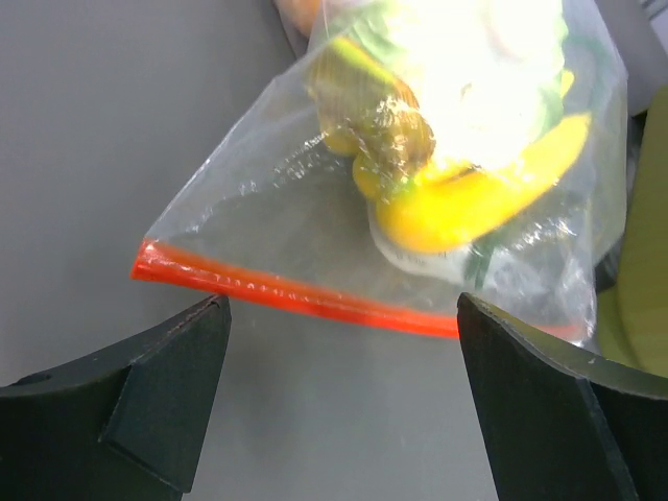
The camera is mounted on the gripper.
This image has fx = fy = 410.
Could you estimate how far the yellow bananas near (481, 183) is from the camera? Maybe 20.1 cm.
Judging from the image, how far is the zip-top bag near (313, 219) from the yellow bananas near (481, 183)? About 8.9 cm apart.
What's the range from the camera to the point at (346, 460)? The depth is 19.4 cm.
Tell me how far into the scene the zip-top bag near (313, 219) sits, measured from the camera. I'd estimate 22.2 cm.
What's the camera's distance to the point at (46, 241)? Approximately 16.9 cm.
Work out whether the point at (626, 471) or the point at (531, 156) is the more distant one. The point at (531, 156), it's more distant.
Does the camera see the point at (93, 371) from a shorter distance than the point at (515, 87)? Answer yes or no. Yes
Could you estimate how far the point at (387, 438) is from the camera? Roughly 20.5 cm.
